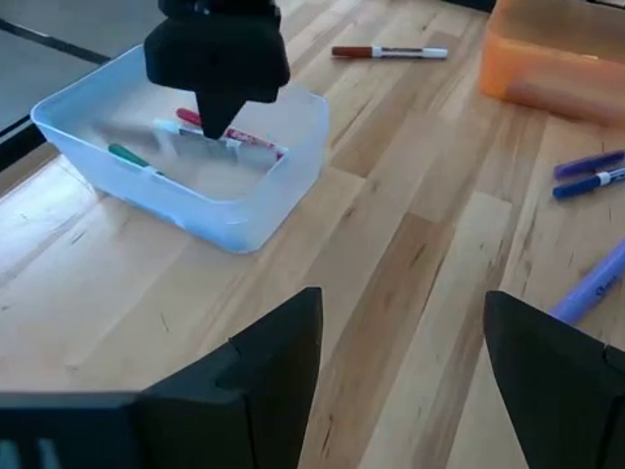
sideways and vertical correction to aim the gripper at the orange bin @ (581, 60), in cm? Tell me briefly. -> About 18.6 cm right and 7.9 cm up.
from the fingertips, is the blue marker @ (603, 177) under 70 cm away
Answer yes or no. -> Yes.
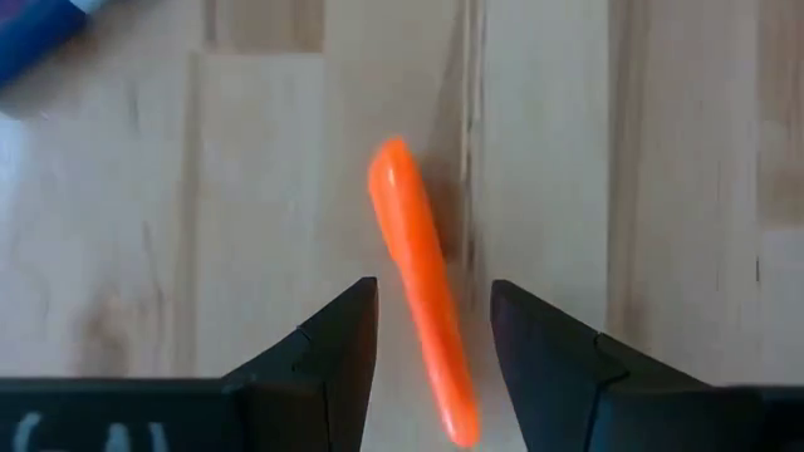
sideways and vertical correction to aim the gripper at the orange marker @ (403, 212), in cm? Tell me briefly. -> About 1.0 cm left and 2.5 cm up.
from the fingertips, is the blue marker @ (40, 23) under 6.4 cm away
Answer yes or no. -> No.
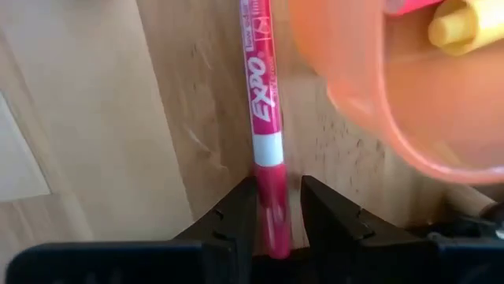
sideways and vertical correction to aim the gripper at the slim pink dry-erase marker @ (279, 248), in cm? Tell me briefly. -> About 0.2 cm left and 2.2 cm down.
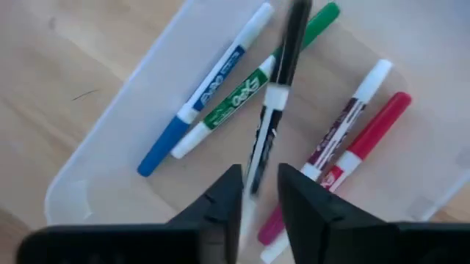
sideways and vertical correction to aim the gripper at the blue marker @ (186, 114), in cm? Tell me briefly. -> About 4.4 cm left and 1.4 cm up.
